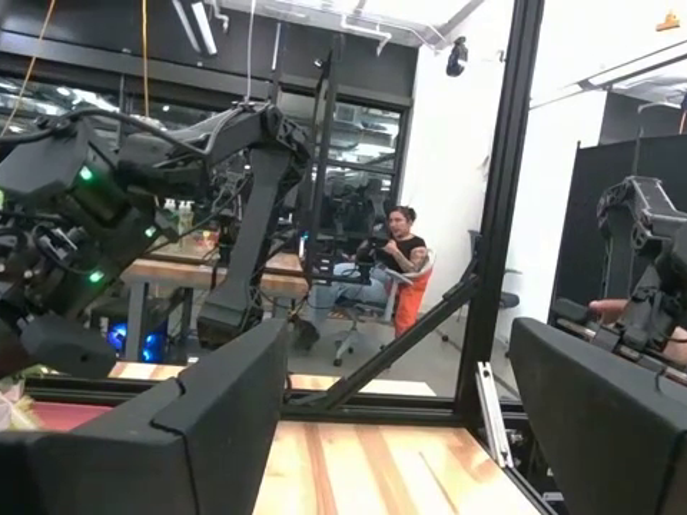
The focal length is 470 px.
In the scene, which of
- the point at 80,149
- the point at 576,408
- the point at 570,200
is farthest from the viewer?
the point at 570,200

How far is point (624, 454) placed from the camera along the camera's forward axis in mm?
66

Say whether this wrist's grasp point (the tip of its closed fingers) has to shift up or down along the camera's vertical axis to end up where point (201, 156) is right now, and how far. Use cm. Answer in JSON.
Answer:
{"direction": "up", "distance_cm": 12.2}

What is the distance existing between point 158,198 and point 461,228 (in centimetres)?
399.3

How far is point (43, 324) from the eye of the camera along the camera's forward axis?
14.39 inches

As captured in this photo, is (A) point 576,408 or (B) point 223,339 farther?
(B) point 223,339

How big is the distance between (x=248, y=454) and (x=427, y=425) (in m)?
0.67

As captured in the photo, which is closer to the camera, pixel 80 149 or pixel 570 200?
pixel 80 149

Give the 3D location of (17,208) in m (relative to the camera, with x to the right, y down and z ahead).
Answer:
(-0.250, -0.038, 0.361)

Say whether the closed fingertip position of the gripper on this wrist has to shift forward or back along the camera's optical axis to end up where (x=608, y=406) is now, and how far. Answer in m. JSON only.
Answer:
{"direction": "back", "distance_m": 0.039}

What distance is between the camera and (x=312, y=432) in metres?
0.63

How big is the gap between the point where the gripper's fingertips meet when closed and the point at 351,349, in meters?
3.56

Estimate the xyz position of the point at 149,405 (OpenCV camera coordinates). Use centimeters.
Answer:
(-2.7, 2.1, 6.5)

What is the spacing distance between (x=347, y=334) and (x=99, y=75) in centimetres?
306.7

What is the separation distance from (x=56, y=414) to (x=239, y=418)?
49.8 centimetres

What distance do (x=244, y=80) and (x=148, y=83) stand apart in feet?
2.66

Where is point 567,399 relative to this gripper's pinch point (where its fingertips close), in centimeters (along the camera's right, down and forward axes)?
(2.6, 0.6, -2.8)

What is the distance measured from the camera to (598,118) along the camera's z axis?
358.5cm

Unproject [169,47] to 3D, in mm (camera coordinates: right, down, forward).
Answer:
(-1500, -1810, 4043)

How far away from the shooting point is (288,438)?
61.0cm

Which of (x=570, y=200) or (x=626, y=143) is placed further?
(x=570, y=200)

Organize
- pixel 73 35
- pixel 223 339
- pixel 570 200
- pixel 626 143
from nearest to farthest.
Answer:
pixel 223 339 < pixel 626 143 < pixel 570 200 < pixel 73 35

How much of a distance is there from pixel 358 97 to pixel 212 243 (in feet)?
9.02

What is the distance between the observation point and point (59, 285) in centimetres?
37.9

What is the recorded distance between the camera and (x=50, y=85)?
3979mm

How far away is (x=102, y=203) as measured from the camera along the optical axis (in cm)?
39.4

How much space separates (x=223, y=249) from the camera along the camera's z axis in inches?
75.41
